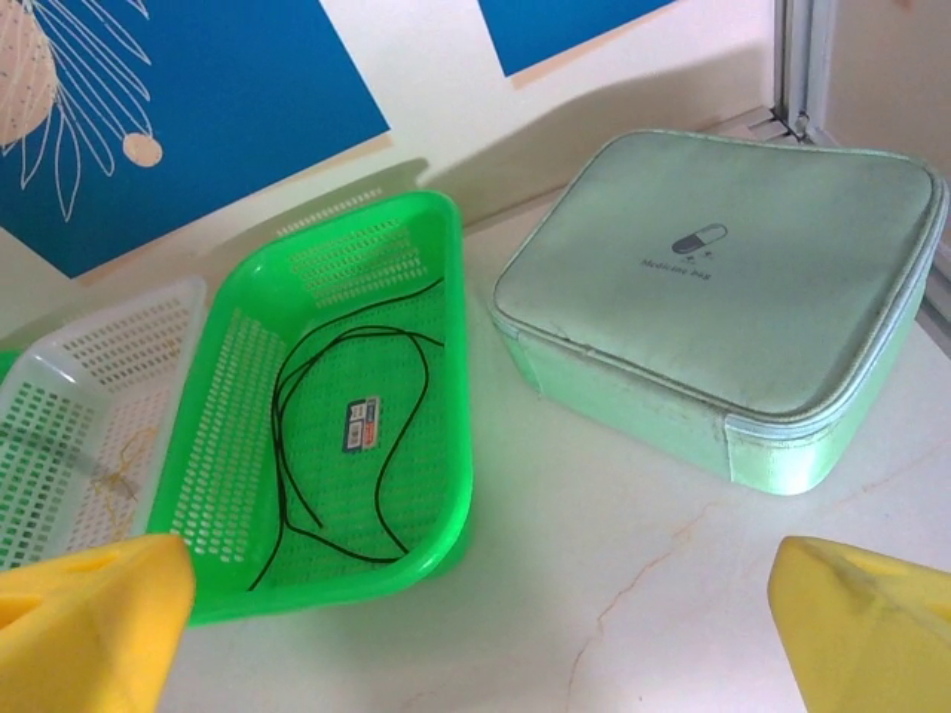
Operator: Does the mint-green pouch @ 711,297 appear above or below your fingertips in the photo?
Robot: The mint-green pouch @ 711,297 appears above the fingertips in the photo.
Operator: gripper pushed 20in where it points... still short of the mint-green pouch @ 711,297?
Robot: Nope.
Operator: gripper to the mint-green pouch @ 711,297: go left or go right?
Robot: Right, judging by the image.
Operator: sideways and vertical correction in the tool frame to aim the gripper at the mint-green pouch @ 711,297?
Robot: Move 5.9in to the right and 2.5in down.
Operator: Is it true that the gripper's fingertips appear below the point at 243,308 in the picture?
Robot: Yep.
